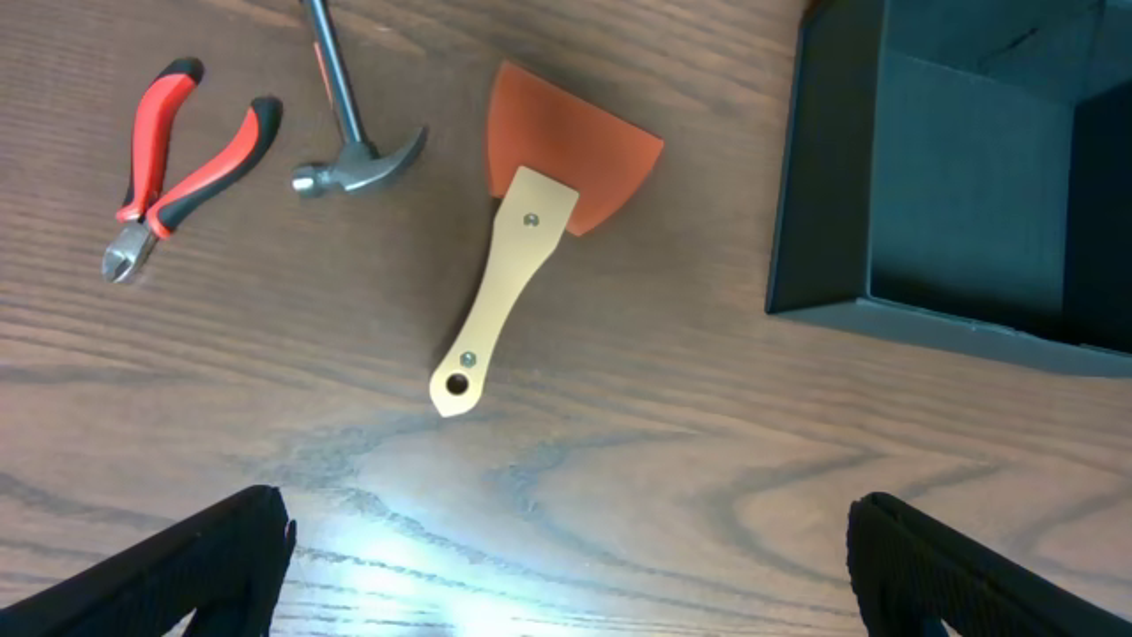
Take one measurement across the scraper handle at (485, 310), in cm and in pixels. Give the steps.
Real size ≈ 12.5 cm
Endpoints: (437, 408), (551, 181)
Apparent size = √((551 - 437)² + (408 - 181)²) = 254 px
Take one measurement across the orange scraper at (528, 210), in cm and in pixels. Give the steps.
Real size ≈ 17.3 cm
Endpoints: (433, 398), (584, 102)
Apparent size = √((584 - 433)² + (398 - 102)²) = 332 px
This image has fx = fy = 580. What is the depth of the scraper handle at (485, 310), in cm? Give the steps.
Depth = focal length · real size / apparent size = 580 · 12.5 / 254 = 28.5 cm
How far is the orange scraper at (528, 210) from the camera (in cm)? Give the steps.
Depth = focal length · real size / apparent size = 580 · 17.3 / 332 = 30.2 cm
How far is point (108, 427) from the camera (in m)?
0.259
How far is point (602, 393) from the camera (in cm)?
30.0
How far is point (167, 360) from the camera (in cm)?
26.6
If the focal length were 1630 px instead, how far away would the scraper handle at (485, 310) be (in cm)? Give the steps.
Depth = focal length · real size / apparent size = 1630 · 12.5 / 254 = 80.2 cm
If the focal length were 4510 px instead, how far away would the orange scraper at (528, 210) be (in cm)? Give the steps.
Depth = focal length · real size / apparent size = 4510 · 17.3 / 332 = 235.0 cm
